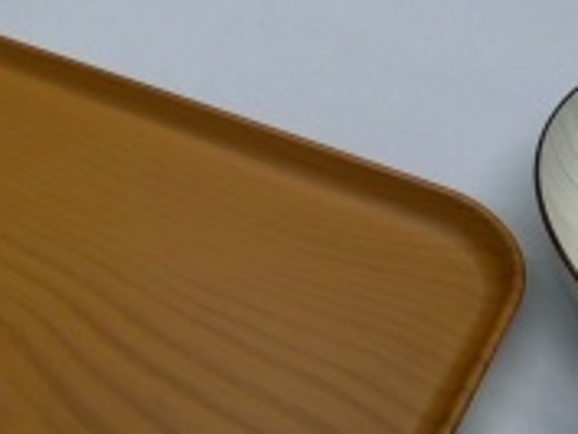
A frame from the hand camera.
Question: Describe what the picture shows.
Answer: A brown wood-grain tray with a rounded corner lies on a pale surface, with part of a pale, dark-rimmed round dish at the right edge.

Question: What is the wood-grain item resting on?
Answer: A pale grey-white surface

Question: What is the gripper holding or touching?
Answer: No gripper is visible in the picture, and nothing is seen being held.

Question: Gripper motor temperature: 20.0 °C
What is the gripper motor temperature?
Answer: The gripper motor temperature is 20.0 °C.

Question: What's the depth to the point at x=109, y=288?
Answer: about 8.7 inches

